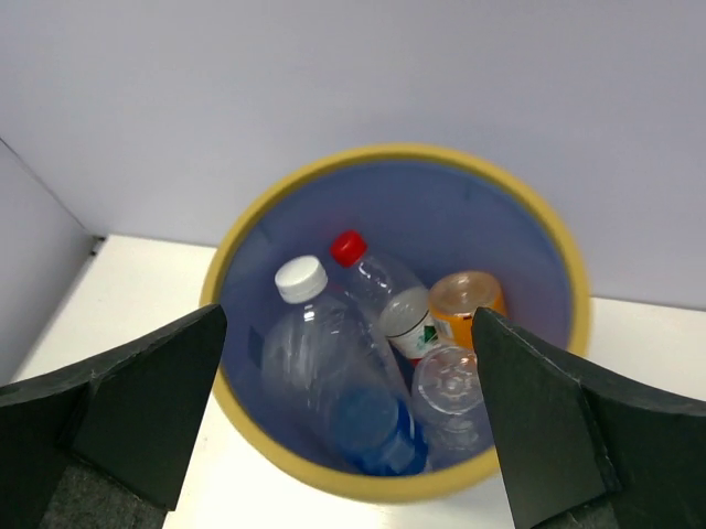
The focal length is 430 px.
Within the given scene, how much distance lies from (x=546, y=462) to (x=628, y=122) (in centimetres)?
32.6

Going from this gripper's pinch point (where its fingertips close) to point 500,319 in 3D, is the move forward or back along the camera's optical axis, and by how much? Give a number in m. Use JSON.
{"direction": "back", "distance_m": 0.023}

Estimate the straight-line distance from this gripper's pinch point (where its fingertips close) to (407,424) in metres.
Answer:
0.18

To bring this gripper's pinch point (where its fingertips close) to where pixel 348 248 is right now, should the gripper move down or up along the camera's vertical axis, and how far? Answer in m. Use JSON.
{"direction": "up", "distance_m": 0.030}

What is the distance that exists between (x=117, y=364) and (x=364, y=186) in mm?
277

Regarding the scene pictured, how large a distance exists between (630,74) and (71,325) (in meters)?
0.72

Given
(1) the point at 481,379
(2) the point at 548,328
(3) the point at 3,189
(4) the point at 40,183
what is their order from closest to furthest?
(1) the point at 481,379 → (2) the point at 548,328 → (3) the point at 3,189 → (4) the point at 40,183

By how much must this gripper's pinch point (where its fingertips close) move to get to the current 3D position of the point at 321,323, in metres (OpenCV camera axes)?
(-0.026, 0.029, 0.187)

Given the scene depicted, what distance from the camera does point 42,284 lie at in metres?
0.66

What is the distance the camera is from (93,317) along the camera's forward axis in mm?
623

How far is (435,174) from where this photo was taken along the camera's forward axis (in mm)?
334

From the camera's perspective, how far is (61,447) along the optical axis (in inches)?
2.77

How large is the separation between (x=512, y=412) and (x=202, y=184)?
510 millimetres

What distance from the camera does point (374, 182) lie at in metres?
0.35

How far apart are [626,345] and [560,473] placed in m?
0.50

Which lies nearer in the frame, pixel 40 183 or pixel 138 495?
pixel 138 495

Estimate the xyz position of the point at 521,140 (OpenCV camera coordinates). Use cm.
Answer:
(13.5, -10.3, 36.7)

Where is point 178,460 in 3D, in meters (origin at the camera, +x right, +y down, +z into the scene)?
(-0.049, 0.053, 0.114)

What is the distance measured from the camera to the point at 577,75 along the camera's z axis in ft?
1.01

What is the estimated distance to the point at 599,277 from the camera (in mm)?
500

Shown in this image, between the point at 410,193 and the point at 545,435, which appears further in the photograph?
the point at 410,193

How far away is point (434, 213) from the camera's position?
1.195 feet

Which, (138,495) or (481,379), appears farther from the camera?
(481,379)

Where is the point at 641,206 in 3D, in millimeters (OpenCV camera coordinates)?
(256, -50, 394)

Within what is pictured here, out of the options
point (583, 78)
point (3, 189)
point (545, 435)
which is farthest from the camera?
point (3, 189)

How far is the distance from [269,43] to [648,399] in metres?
0.36

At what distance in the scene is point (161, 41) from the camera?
1.224ft
